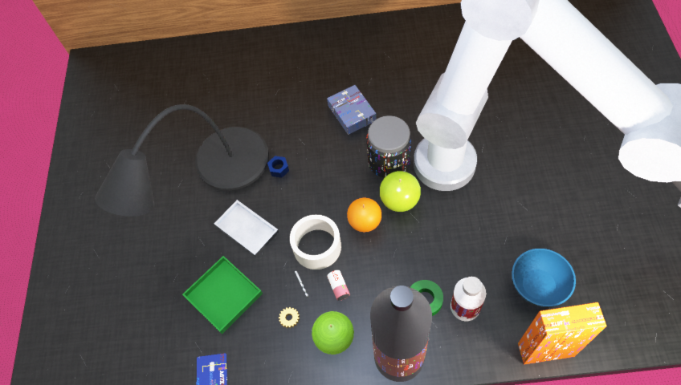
Prompt: how far is it the battery at (338, 285) to the jar at (389, 145)
Response: 28.1 cm

Prompt: Which of the box at (352, 109) and the battery at (338, 285) is at the front, depth-wise?
Response: the battery

Prompt: how far away is the spot at pixel (470, 247) from the camera in this shot
Response: 115.2 cm

Prompt: Estimate the camera's range to the jar at (389, 145).
Response: 115.1 cm

Prompt: i need the depth for the tray at (222, 294)
Response: 113.8 cm

